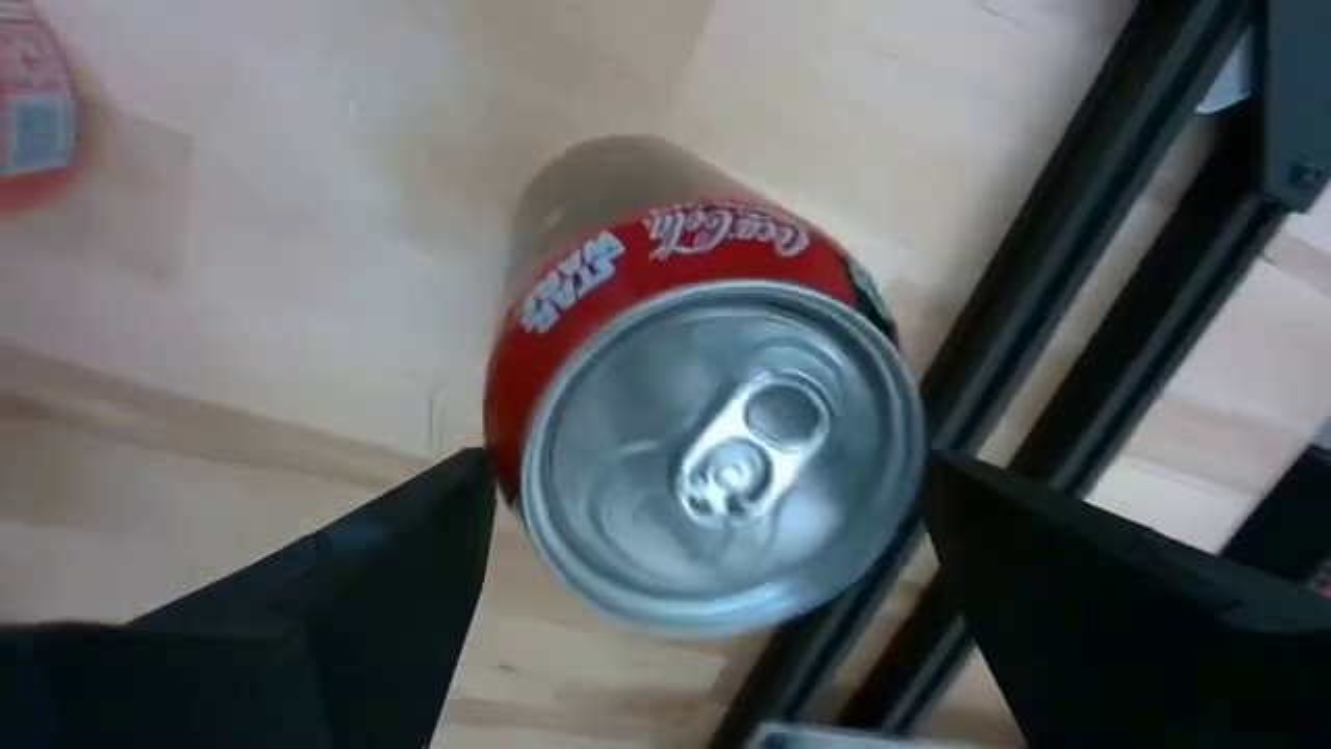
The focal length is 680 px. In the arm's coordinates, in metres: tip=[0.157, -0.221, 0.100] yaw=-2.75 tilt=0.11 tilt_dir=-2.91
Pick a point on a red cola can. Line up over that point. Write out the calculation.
Red cola can: at (703, 423)
Where the gripper would land: (727, 485)
Gap right in the picture ≈ -0.006 m
Gap up in the picture ≈ 0.018 m
Picture right, in the arm's axes = (cos(yaw), sin(yaw)) = (cos(-2.75), sin(-2.75)) = (-0.924, -0.382)
Picture up, in the arm's axes = (-sin(yaw), cos(yaw)) = (0.382, -0.924)
Move = gap right × picture right + gap up × picture up = -0.006 × (-0.924, -0.382) + 0.018 × (0.382, -0.924) = (0.012, -0.014) m
Target = tip + move = (0.157, -0.221) + (0.012, -0.014) = (0.169, -0.235) m
Length of the move = √(0.012² + (-0.014)²) = 0.018 m
Lined up before the move (within 0.02 m)? 0.018 < 0.02, so yes
